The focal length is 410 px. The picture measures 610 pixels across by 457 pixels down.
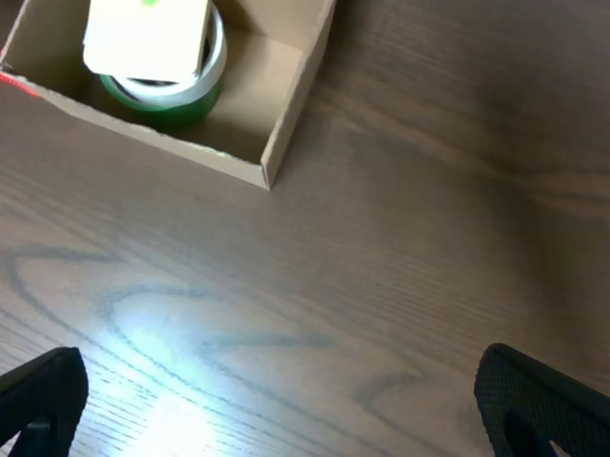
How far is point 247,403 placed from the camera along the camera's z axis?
1.136 feet

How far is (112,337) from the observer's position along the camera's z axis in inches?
13.50

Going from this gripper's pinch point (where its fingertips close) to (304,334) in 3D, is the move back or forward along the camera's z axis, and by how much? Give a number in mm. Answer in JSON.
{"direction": "forward", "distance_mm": 258}

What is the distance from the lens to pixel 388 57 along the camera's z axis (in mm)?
373

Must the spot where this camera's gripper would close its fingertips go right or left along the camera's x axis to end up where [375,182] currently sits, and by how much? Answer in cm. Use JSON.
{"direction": "right", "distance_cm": 6.7}

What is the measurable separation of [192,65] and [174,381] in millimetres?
253

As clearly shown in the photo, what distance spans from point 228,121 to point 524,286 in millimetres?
294

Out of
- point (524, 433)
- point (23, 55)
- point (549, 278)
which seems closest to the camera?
point (524, 433)

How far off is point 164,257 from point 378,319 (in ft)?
0.627

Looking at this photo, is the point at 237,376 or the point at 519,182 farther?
the point at 519,182

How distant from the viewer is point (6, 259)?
34.1cm

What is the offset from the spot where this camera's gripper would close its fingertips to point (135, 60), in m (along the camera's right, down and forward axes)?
(-0.107, -0.147, 0.172)

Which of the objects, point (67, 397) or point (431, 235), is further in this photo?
point (431, 235)

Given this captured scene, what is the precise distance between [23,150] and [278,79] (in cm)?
23.5

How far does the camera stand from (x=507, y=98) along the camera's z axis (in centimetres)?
37.7

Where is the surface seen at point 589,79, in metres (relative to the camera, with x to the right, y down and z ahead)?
(0.253, -0.134, 0.382)

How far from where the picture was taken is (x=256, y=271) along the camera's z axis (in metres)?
0.354

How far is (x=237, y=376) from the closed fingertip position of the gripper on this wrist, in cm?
27.3

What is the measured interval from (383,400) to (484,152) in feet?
0.762

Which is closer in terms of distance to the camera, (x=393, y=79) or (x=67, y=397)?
(x=67, y=397)

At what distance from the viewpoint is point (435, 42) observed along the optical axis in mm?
376

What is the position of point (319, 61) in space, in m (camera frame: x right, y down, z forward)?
(0.012, -0.138, 0.342)

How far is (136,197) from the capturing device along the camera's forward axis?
351 millimetres

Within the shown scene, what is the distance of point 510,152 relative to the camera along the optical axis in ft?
1.226

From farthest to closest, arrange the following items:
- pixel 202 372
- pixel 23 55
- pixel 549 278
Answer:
pixel 549 278 → pixel 202 372 → pixel 23 55

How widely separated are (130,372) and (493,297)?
1.043 feet

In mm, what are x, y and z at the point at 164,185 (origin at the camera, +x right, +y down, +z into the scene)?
(-123, -37, 353)
